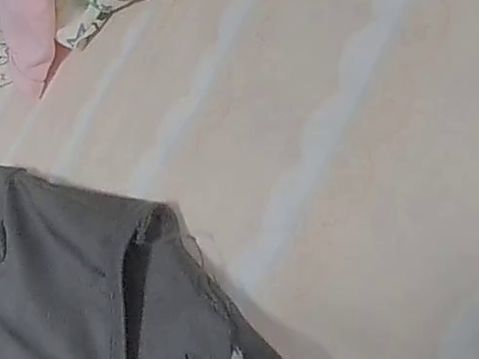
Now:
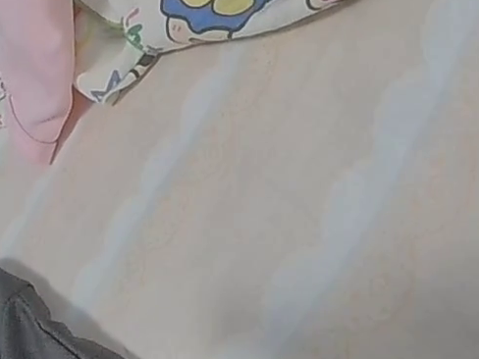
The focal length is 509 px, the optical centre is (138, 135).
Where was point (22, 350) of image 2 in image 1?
[18, 208]
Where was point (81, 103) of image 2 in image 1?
[61, 51]
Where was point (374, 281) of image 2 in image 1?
[213, 104]
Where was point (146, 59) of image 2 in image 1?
[102, 15]
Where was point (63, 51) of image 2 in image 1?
[47, 13]
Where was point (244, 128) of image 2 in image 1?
[155, 44]
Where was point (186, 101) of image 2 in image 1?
[125, 37]
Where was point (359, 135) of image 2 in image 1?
[212, 33]
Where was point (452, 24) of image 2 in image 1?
out of view
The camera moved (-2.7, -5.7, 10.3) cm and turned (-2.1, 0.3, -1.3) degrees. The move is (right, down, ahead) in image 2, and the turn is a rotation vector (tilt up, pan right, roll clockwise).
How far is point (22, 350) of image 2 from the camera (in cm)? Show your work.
Same point in image 1: (18, 208)
Lens distortion: too large to triangulate
Estimated depth ≈ 19.1 cm
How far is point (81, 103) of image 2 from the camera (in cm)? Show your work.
Same point in image 1: (61, 51)
Lens distortion: small
Without the rotation = (61, 51) rotated by (2.1, -0.3, 1.3) degrees = (60, 30)
Disparity in y = 30 - 103 = -73 px
Pixels from centre = 30 - 135 = -105 px
Depth = (focal length × move down - pixels from centre × move ahead) / disparity = (509 × (-5.7) - (-105) × 10.3) / (-73) = (-2901.3 - (-1081.5)) / (-73) = -1819.8 / (-73) = 24.9 cm
